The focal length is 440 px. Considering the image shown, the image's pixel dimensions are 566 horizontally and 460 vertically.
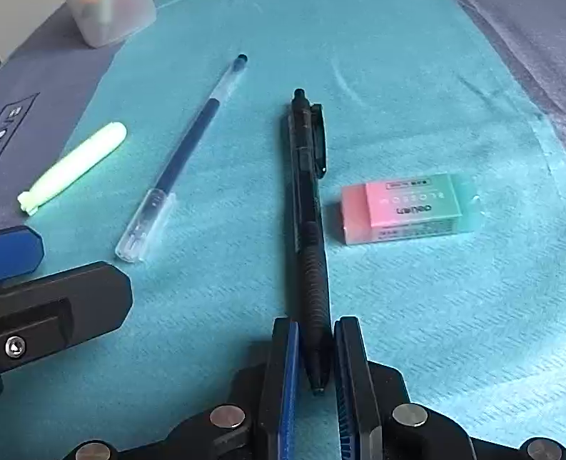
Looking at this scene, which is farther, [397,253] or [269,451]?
[397,253]

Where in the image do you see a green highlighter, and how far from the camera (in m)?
(73, 166), 0.200 m

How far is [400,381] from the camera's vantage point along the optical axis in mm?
92

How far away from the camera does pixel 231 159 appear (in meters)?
0.190

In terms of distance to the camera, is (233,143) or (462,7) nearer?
(233,143)

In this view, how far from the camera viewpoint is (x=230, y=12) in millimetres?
302

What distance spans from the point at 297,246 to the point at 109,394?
0.265ft

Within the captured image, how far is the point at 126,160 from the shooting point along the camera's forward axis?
20.7cm

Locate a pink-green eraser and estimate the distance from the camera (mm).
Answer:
(410, 203), 143 mm

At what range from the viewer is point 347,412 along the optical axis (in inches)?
3.28

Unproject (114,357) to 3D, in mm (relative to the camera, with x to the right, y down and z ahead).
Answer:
(-58, 44, 139)

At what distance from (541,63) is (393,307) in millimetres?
166

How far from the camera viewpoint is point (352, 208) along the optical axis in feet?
0.488

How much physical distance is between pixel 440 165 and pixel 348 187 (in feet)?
0.129

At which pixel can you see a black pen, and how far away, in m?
(307, 223), 0.149 m

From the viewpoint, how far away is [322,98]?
206 mm

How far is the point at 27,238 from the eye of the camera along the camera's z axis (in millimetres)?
148

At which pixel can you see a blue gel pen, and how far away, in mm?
(183, 154), 194 mm

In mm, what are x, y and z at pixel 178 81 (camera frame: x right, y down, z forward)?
(-63, -88, 248)

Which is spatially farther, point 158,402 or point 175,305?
point 175,305

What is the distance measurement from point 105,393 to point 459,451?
111 mm
